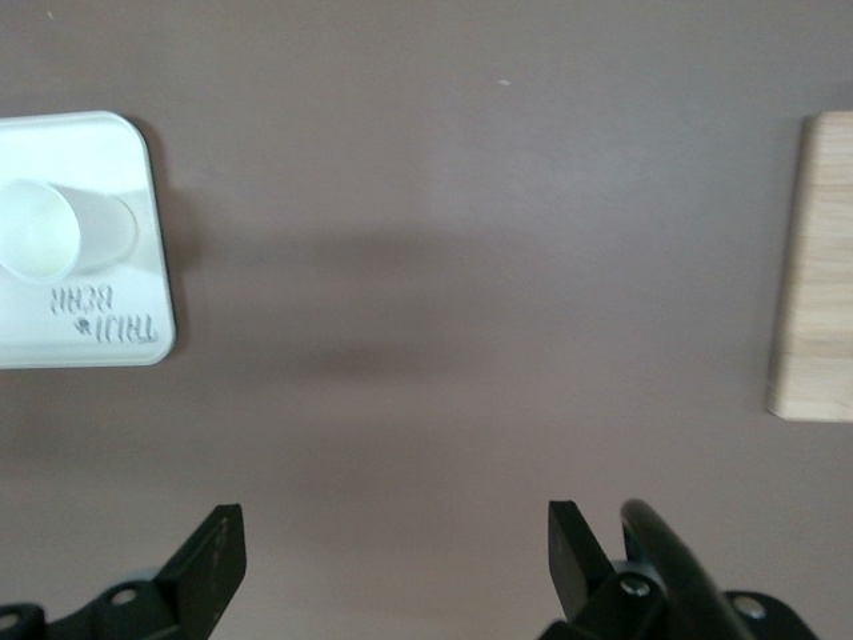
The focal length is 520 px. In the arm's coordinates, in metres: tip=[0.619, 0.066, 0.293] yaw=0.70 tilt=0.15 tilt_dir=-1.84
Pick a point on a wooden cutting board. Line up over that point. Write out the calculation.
Wooden cutting board: pixel (813, 359)
Spot straight below the gripper: (455, 324)
Offset right in the picture: about 0.288 m
Offset up in the picture: about -0.023 m
Picture right, in the arm's axes = (cos(yaw), sin(yaw)) = (cos(0.70), sin(0.70)) = (0.765, 0.644)
Picture up, in the arm's axes = (-sin(yaw), cos(yaw)) = (-0.644, 0.765)
Move = offset right * picture right + offset up * picture up = 0.288 * (0.765, 0.644) + (-0.023) * (-0.644, 0.765) = (0.235, 0.168) m
Target = tip + move = (0.619, 0.066) + (0.235, 0.168) = (0.854, 0.234) m
Length of the move = sqrt(0.235^2 + 0.168^2) = 0.289 m
Lined up already (within 0.02 m)? 0.289 >= 0.02, so no
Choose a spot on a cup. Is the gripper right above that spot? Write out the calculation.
Cup: pixel (60, 232)
Spot straight below the gripper: (455, 324)
Offset right in the picture: about -0.317 m
Offset up in the picture: about 0.083 m
Picture right, in the arm's axes = (cos(yaw), sin(yaw)) = (cos(0.70), sin(0.70)) = (0.765, 0.644)
Picture up, in the arm's axes = (-sin(yaw), cos(yaw)) = (-0.644, 0.765)
Move = offset right * picture right + offset up * picture up = -0.317 * (0.765, 0.644) + 0.083 * (-0.644, 0.765) = (-0.296, -0.141) m
Target = tip + move = (0.619, 0.066) + (-0.296, -0.141) = (0.323, -0.075) m
Length of the move = sqrt((-0.296)^2 + (-0.141)^2) = 0.328 m
Lined up (within 0.02 m)? 0.328 >= 0.02, so no
